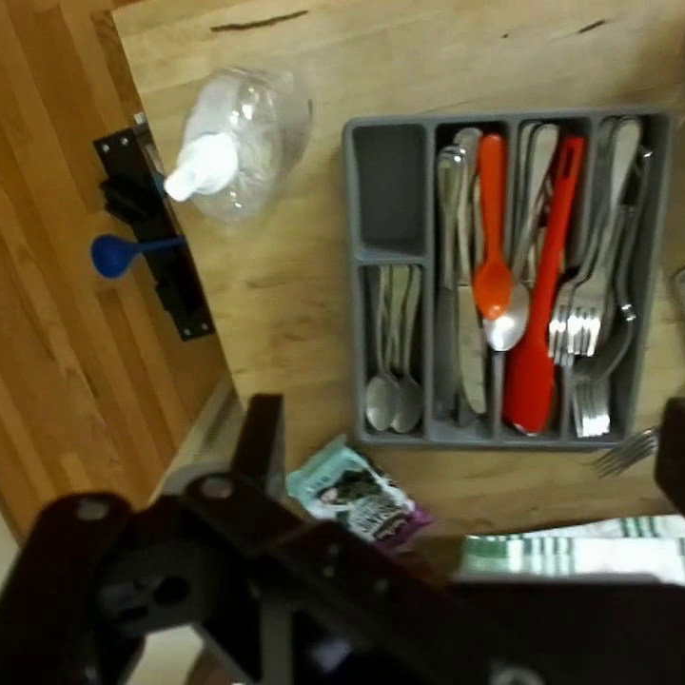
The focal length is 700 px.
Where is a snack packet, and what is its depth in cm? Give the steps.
Location: (359, 495)
Edges: (308, 461), (404, 542)
Size in pixels = sqrt((404 - 308)**2 + (542 - 461)**2) = 126 px
Physical size ~ 13.7 cm
Depth = focal length * physical size / size in pixels = 700 * 13.7 / 126 = 76.1 cm
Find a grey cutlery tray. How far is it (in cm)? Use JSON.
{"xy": [387, 257], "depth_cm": 59.9}
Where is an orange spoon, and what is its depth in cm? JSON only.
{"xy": [494, 285], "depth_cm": 60.5}
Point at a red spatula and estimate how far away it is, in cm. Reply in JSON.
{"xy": [532, 381], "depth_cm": 63.0}
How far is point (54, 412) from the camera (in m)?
1.85
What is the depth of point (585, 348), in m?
0.62
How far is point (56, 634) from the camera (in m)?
0.08
